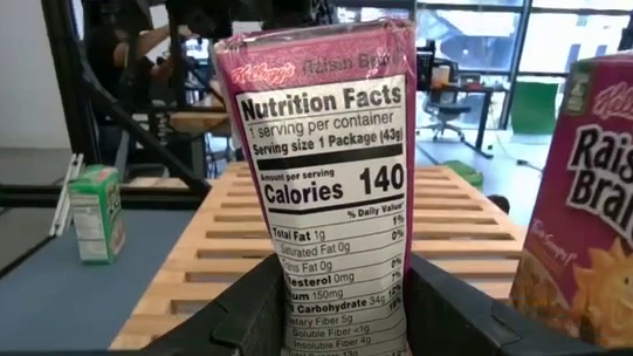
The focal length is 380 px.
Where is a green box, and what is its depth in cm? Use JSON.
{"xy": [95, 187], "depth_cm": 49.6}
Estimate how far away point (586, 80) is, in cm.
13.1
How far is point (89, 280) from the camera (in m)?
0.50
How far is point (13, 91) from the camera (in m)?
3.65
